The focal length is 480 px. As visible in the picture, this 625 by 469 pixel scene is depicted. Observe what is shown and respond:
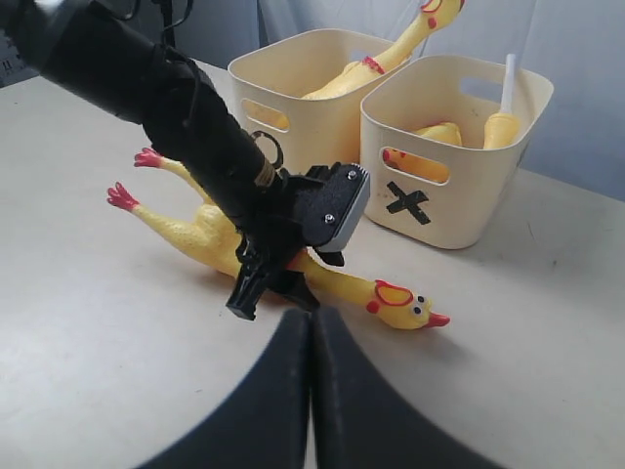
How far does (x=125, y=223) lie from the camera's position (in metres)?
0.609

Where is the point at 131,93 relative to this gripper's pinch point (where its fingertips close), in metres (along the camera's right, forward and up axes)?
(-0.109, 0.174, 0.105)

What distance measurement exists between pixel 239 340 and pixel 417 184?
0.824ft

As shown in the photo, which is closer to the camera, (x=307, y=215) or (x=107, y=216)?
(x=307, y=215)

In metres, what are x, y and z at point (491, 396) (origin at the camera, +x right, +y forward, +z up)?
(0.158, 0.424, -0.160)

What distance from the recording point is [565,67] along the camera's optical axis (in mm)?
741

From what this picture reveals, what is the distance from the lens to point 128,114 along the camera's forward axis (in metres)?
0.305

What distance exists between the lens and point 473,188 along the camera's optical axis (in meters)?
0.503

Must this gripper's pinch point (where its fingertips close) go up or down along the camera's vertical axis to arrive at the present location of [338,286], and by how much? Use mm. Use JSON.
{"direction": "down", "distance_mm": 37}

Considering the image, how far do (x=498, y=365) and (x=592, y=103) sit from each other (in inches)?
19.54

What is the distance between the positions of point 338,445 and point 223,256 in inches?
16.22

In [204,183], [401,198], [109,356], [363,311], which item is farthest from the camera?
[401,198]

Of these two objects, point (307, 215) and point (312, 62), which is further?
point (312, 62)

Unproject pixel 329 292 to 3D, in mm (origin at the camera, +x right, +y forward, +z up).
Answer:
(18, 461, -76)

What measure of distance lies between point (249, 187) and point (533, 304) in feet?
1.104

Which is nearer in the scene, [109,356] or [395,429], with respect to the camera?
[395,429]

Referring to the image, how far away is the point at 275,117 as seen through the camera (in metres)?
0.602

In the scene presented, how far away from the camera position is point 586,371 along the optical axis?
444 millimetres

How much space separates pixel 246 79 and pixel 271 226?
1.156 feet

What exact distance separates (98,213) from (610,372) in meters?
0.595

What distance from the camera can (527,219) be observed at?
2.043 ft

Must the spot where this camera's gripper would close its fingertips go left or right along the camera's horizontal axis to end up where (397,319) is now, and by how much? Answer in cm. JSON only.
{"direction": "right", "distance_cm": 8.1}

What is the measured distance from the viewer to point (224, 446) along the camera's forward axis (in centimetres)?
6.4

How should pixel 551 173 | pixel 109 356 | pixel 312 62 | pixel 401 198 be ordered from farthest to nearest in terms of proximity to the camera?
pixel 551 173 → pixel 312 62 → pixel 401 198 → pixel 109 356

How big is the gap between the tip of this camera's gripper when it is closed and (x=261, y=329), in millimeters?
370

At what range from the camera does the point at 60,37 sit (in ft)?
0.861

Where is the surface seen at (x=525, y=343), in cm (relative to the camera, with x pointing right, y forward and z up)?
(20.7, 46.8, -12.6)
